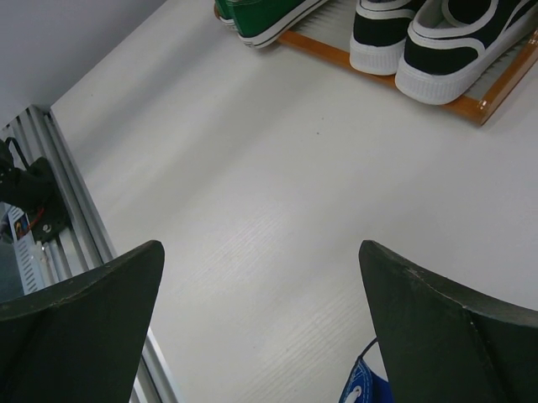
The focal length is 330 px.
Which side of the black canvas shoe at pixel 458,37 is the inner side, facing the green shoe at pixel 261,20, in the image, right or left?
Left.

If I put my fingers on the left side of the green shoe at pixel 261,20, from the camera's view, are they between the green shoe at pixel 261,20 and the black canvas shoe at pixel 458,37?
No.

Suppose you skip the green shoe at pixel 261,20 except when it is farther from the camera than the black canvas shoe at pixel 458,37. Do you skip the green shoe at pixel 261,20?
No.

